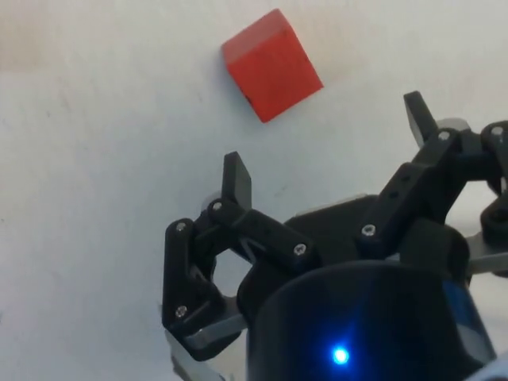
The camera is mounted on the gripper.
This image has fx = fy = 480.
Operator: Is the breadth of the red block smaller than 2.5 centimeters?
A: Yes B: No
Robot: B
Operator: What would the red block measure tip to tip?
A: 11.5 centimeters B: 6.6 centimeters
Robot: B
Operator: how far away is the red block from the camera in this shot
A: 11.2 centimeters B: 18.8 centimeters C: 31.7 centimeters
Robot: C
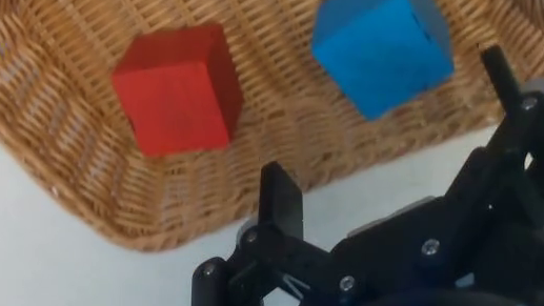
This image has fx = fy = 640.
Operator: how far away is the blue block at x=381, y=39 from the camera in this shot
A: 6.3 centimeters B: 28.7 centimeters C: 17.3 centimeters D: 10.4 centimeters
Robot: B
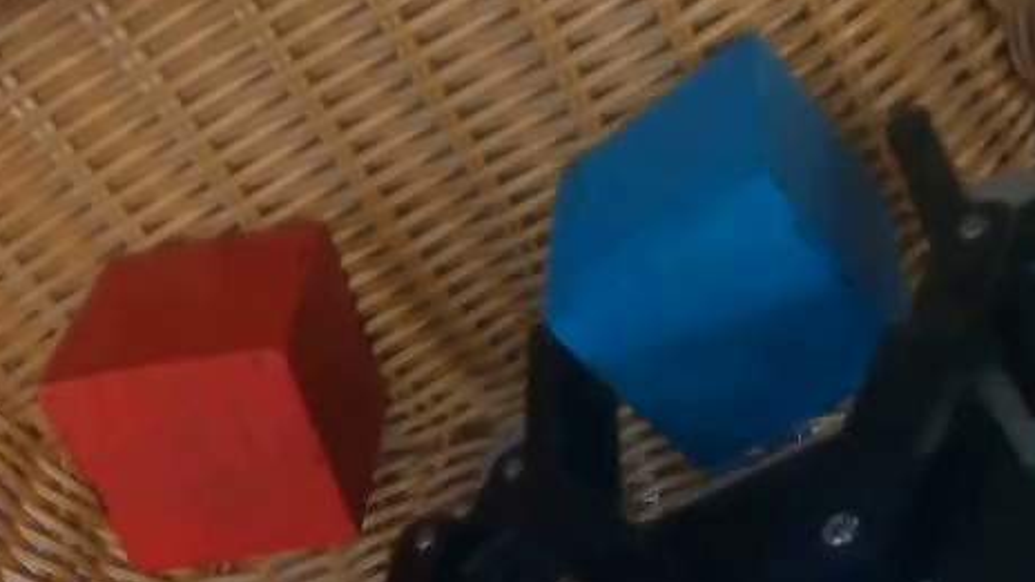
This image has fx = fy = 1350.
Operator: how far away is the basket from the camera in this shot
A: 54.7 centimeters B: 27.7 centimeters C: 213.1 centimeters D: 108.0 centimeters
Robot: B
